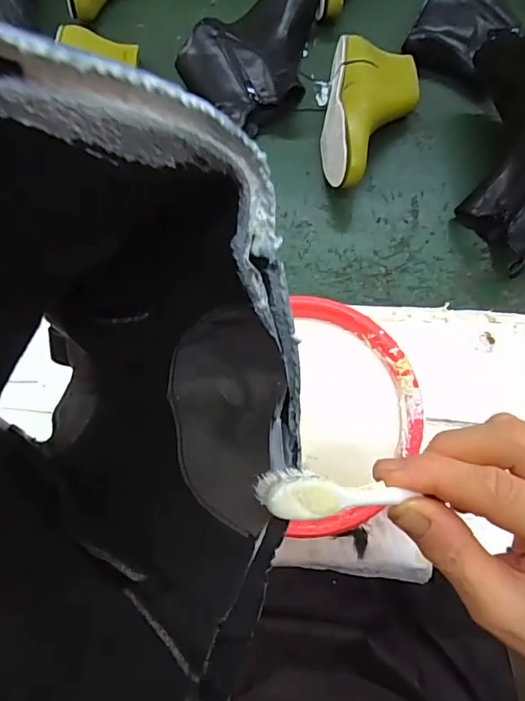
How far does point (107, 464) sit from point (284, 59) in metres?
0.604

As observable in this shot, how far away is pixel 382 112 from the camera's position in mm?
567

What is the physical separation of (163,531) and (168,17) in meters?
0.798

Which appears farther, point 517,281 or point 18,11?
point 18,11

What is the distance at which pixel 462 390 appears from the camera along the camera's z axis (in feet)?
1.523

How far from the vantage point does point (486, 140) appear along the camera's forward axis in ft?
2.041

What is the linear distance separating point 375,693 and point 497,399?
0.928 feet

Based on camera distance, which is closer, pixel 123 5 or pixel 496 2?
pixel 496 2

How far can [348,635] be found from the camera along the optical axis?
0.438 m

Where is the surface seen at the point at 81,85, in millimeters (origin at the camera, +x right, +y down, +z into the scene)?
(-27, -40, 72)

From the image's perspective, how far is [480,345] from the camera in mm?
479

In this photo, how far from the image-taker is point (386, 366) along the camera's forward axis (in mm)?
409

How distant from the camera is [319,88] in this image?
0.645m

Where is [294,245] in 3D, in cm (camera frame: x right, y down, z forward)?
(3.7, -12.4, 56.2)

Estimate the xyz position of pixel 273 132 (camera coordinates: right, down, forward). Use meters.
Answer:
(0.015, -0.290, 0.635)

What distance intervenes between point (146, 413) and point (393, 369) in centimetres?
25.0

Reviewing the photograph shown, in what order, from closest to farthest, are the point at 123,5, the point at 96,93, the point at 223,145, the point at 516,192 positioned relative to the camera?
1. the point at 96,93
2. the point at 223,145
3. the point at 516,192
4. the point at 123,5

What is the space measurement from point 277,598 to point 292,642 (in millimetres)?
59

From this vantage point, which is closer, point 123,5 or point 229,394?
point 229,394

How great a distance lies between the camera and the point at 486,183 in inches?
21.16

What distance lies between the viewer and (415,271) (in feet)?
1.796

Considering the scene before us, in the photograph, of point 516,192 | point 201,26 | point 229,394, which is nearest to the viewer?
point 229,394

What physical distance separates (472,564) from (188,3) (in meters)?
0.843
